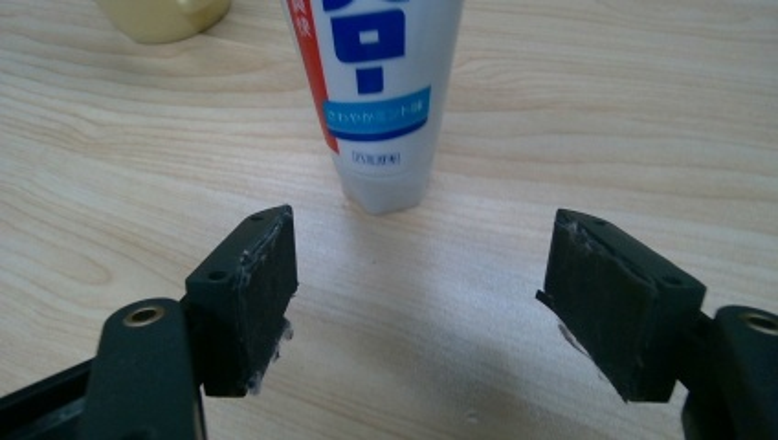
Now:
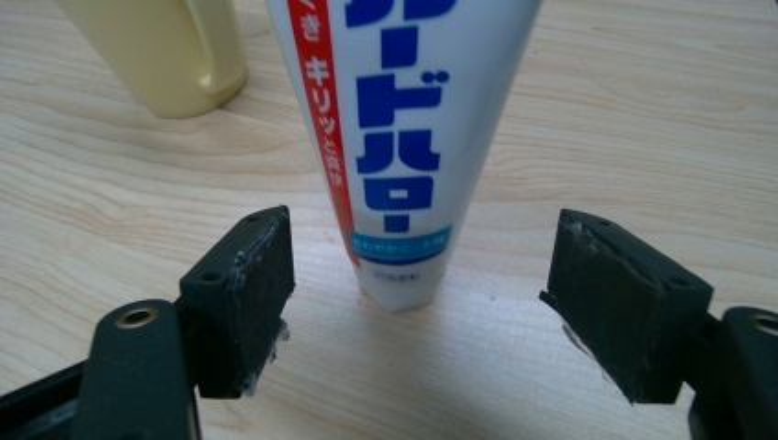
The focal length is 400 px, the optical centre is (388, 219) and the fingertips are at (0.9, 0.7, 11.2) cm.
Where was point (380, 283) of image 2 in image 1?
[361, 171]
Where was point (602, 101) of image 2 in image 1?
[599, 17]
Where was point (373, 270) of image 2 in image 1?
[351, 152]
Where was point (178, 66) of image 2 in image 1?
out of view
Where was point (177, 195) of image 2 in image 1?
[157, 114]
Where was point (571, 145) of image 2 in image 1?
[566, 58]
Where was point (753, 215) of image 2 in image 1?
[755, 118]
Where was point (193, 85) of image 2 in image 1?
[172, 6]
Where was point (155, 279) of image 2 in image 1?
[133, 190]
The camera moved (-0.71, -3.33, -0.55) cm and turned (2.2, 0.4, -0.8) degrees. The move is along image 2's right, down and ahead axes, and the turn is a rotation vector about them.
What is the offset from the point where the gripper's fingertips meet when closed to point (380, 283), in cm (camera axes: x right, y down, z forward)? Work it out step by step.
Match in image 1: (361, 171)
Lens distortion: small
Corrected for the turn = (361, 171) rotated by (-2.2, -0.4, 0.8) degrees = (359, 186)
Parallax in y = 186 - 283 = -97 px
Pixels from centre = 186 - 219 = -33 px
Depth = (focal length · move down - pixels from centre · move ahead) / parallax = (400 · (-3.33) - (-33) · (-0.55)) / (-97) = (-1332 - 18.15) / (-97) = -1350.15 / (-97) = 13.9 cm
Right of the camera = (x - centre x) · depth / focal length = (380 - 388) · 13.9 / 400 = -0.3 cm
Down from the camera = (y - centre y) · depth / focal length = (283 - 219) · 13.9 / 400 = 2.2 cm
Offset = (right, down, depth) - fingertips = (-0.3, 2.2, 13.9) - (0.9, 0.7, 11.2) = (-1.2, 1.5, 2.7) cm
Between the fingers? no
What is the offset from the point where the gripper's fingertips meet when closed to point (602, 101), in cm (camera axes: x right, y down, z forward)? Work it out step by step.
Match in image 1: (599, 17)
Lens distortion: small
Corrected for the turn = (599, 17) rotated by (-2.2, -0.4, 0.8) degrees = (594, 39)
Parallax in y = 39 - 101 = -62 px
Pixels from centre = 39 - 219 = -180 px
Depth = (focal length · move down - pixels from centre · move ahead) / parallax = (400 · (-3.33) - (-180) · (-0.55)) / (-62) = (-1332 - 99) / (-62) = -1431 / (-62) = 23.1 cm
Right of the camera ≈ 12.5 cm
Down from the camera ≈ -6.9 cm
Offset = (right, down, depth) - fingertips = (12.5, -6.9, 23.1) - (0.9, 0.7, 11.2) = (11.6, -7.6, 11.9) cm
Between the fingers? no
